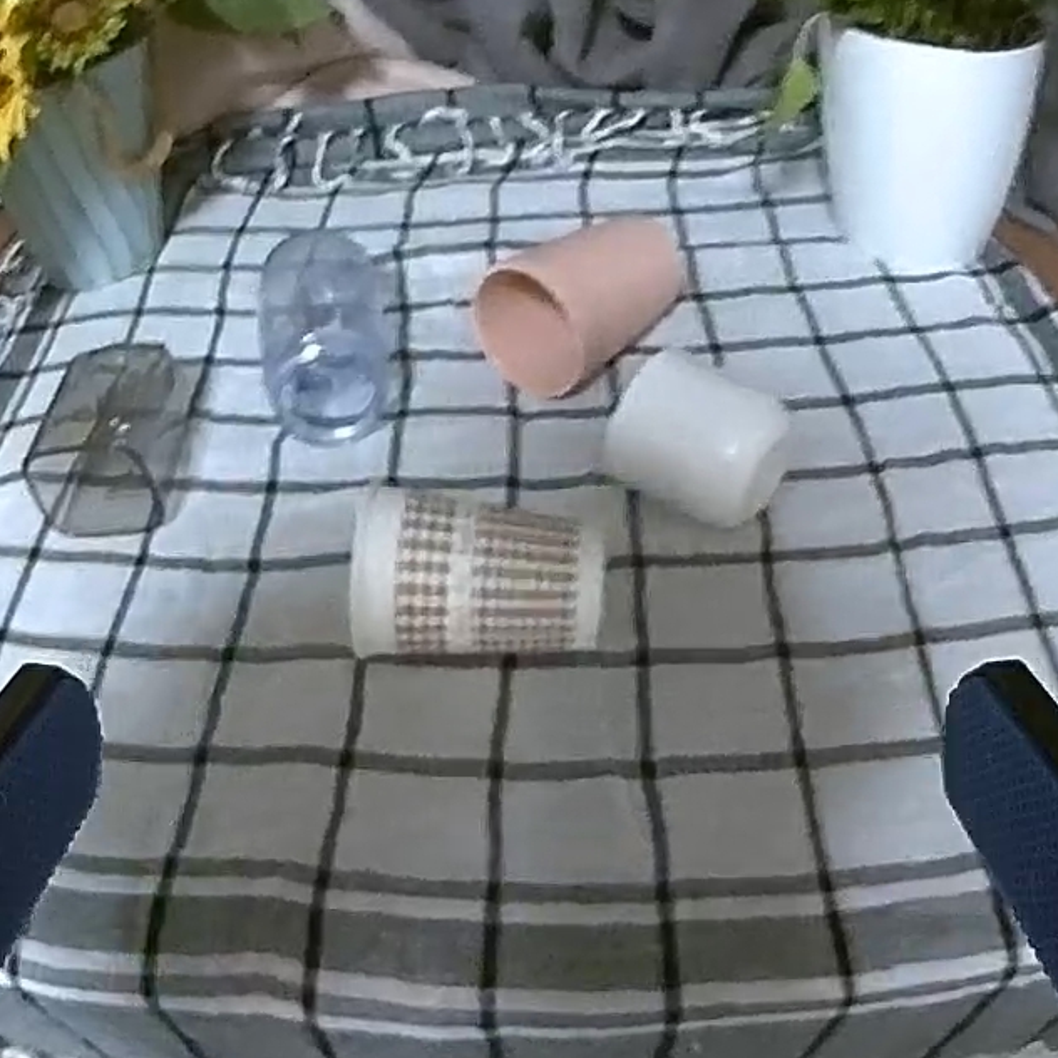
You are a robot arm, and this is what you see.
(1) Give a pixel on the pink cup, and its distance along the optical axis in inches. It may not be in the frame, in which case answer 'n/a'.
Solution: x=580, y=302, 19.8 in
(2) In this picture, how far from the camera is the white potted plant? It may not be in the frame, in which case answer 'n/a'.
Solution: ~20.3 in
